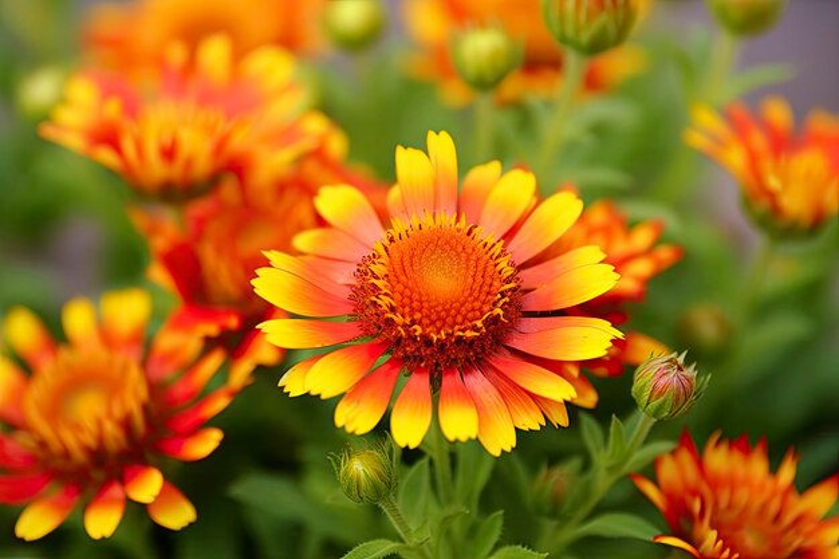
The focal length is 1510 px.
Next: overall length of the orange petal at <566, 338>.
Answer:
21 millimetres
Edge to edge, how wide is the orange petal at <566, 338>?
Answer:
8 millimetres
How much jaw opening does the flower center disc at <437, 291> require?
Answer:
31 millimetres
